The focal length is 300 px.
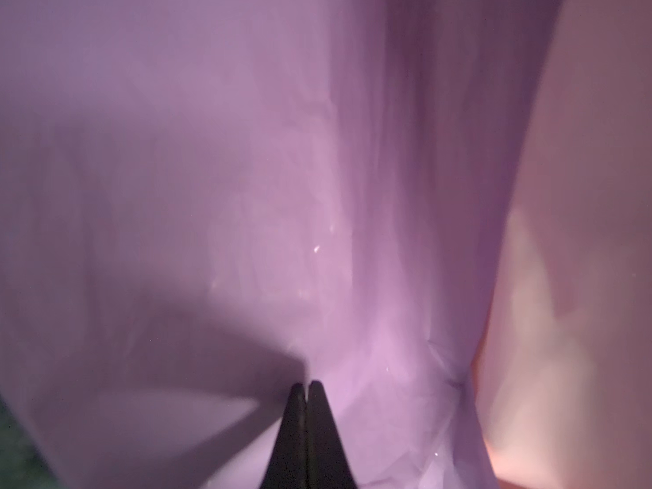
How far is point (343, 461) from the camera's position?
0.068 m

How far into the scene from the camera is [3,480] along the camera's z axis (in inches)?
2.79

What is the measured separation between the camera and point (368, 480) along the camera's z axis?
134 mm

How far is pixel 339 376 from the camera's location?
0.115 meters

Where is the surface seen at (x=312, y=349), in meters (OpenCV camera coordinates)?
(-0.005, 0.034, 0.105)

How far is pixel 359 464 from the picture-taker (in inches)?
5.02

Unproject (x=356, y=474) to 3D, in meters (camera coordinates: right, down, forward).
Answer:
(0.012, 0.089, 0.128)

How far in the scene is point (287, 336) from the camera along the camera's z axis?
0.329 ft

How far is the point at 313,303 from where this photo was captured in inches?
3.98

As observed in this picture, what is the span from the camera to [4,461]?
70mm

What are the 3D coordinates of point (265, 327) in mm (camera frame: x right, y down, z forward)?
(-20, 25, 97)

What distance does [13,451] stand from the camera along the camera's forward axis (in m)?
0.071
